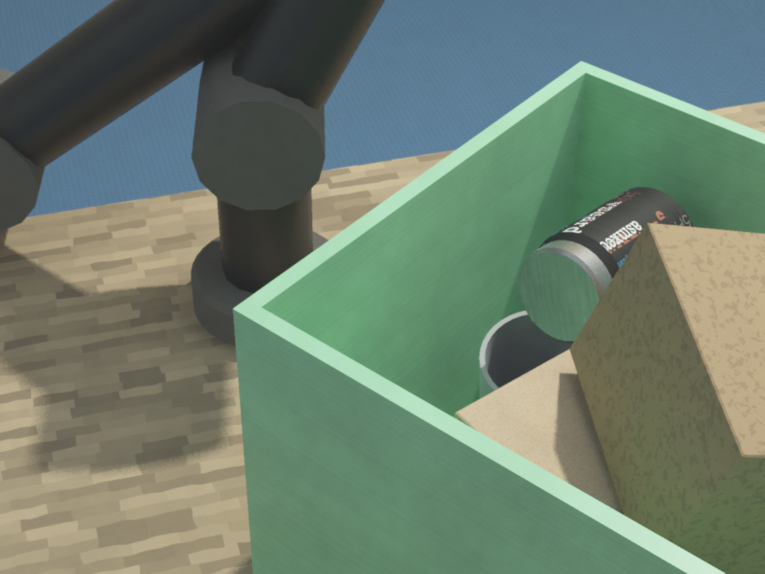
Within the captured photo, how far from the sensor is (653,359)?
62.8 centimetres

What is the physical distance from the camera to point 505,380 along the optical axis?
84.8 centimetres

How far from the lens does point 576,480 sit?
65.6 cm

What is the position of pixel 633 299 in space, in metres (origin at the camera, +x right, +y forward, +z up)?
(0.118, 0.648, -0.006)

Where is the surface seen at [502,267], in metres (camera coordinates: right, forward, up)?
(0.073, 0.847, 0.012)

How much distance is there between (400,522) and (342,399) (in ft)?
0.22

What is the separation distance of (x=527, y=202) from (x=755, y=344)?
0.838 ft

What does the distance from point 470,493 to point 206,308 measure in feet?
1.28

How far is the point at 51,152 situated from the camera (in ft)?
3.15

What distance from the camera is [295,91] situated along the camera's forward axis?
33.43 inches

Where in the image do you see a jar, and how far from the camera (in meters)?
(589, 259), 0.733 meters

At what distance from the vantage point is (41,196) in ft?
7.12

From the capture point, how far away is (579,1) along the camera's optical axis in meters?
2.68

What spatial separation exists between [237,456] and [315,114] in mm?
222

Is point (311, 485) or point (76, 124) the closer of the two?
point (311, 485)

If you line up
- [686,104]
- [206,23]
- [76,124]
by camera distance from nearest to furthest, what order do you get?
[686,104], [206,23], [76,124]

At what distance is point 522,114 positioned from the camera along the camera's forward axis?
789 mm

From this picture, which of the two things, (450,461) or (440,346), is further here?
(440,346)
